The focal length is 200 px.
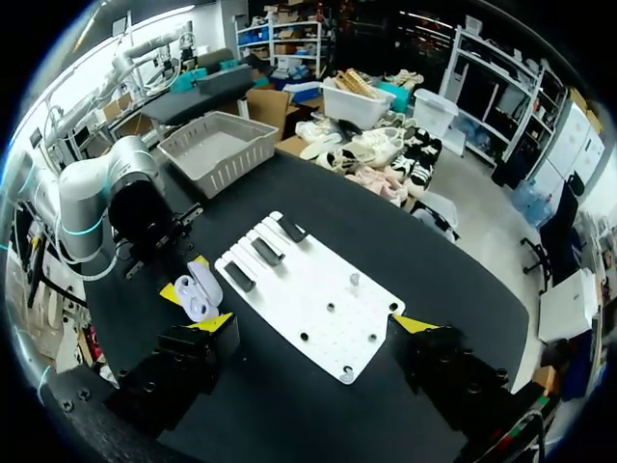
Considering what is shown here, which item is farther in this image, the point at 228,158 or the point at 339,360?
the point at 228,158

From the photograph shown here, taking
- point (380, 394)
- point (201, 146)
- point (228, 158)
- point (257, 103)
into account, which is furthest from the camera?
point (257, 103)

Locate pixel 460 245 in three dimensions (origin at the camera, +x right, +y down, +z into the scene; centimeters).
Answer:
(112.0, 2.5, 125.2)

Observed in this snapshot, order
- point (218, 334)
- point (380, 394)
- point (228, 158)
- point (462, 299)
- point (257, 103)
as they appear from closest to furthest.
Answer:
point (218, 334)
point (380, 394)
point (462, 299)
point (228, 158)
point (257, 103)

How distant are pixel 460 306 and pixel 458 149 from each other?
1.20 meters

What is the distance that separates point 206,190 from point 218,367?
0.42 m

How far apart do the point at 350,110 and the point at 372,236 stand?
99.3cm

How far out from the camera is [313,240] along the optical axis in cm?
35.8

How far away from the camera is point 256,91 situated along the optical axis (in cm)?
123.1

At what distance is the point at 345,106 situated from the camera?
39.11 inches

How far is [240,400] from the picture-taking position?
222 mm

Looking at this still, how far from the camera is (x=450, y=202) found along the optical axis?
144.6 centimetres

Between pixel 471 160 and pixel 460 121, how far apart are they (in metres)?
0.60

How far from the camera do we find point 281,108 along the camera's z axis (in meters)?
1.27

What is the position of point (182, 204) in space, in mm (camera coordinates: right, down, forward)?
(-318, -94, 419)

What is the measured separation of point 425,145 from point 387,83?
1.796 ft

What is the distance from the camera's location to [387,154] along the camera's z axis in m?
0.84

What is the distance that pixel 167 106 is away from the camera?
0.99 m

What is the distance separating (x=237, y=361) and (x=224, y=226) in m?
0.26

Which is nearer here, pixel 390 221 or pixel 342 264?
pixel 342 264

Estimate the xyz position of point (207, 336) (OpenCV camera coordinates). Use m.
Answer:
(-0.043, 0.039, 0.069)

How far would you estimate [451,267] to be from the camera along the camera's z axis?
34.1 cm

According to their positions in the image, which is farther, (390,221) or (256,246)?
(390,221)
